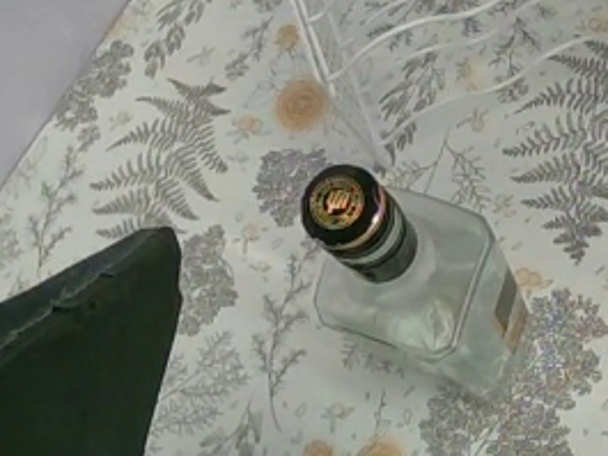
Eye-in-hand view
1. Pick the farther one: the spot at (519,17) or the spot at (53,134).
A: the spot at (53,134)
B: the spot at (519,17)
A: the spot at (53,134)
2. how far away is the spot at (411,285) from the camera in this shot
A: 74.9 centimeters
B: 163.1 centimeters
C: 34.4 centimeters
C: 34.4 centimeters
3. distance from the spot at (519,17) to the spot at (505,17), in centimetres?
1.0 centimeters
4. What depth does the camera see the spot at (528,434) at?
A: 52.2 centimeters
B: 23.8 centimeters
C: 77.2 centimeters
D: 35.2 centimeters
A: 52.2 centimeters
